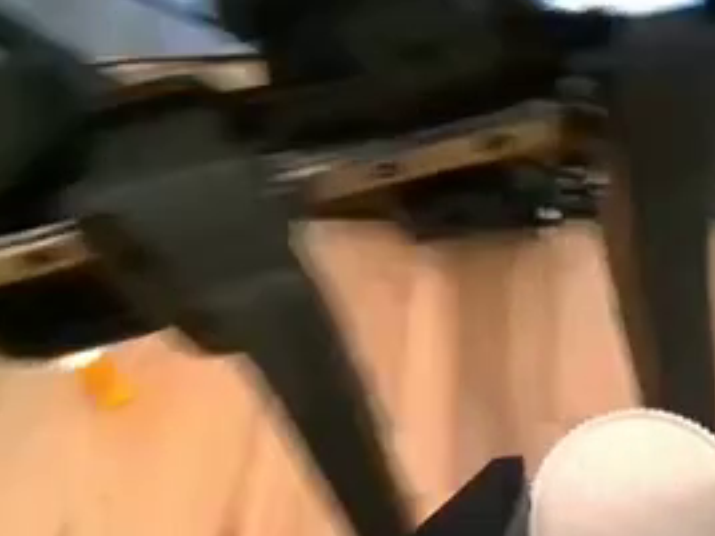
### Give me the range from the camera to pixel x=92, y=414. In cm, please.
59.9

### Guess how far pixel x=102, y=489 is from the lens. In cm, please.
56.4

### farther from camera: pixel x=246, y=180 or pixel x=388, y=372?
pixel x=388, y=372

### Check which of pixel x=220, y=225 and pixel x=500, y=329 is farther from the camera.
pixel x=500, y=329

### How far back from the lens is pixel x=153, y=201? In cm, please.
13.3

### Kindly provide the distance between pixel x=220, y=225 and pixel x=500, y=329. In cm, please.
46.6

